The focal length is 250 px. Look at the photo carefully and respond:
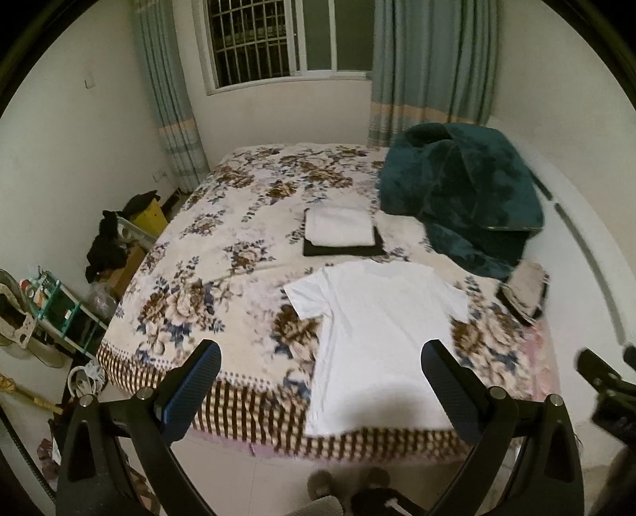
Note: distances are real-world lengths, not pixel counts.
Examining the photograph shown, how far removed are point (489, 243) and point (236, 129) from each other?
239.3 cm

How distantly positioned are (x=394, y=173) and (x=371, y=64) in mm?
1259

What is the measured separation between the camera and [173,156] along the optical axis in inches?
84.32

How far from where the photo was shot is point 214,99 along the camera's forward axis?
70.67 inches

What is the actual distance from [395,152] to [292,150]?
35.26 inches

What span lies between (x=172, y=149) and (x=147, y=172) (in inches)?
14.86

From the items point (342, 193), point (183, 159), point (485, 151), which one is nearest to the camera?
point (485, 151)

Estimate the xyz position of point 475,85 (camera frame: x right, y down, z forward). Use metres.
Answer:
(1.227, -1.511, 1.270)

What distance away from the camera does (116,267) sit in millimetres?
1531

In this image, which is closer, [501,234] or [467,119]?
[501,234]

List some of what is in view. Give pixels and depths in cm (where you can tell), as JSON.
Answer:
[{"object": "green rack", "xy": [59, 305]}, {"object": "white T-shirt", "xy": [377, 333]}, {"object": "floral bedspread", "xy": [223, 278]}, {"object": "dark green blanket", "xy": [460, 194], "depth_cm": 112.8}, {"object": "folded white garment", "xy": [340, 226]}]

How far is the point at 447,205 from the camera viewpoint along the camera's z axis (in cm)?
114.9

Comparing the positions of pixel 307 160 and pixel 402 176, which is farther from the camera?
pixel 307 160

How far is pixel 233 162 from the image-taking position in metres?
1.796

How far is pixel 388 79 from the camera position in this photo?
4.666 feet

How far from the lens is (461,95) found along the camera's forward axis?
4.501ft

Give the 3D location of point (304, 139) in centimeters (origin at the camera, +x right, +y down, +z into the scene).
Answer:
(-19.1, -125.8, 210.5)

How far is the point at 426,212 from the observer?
1196 mm
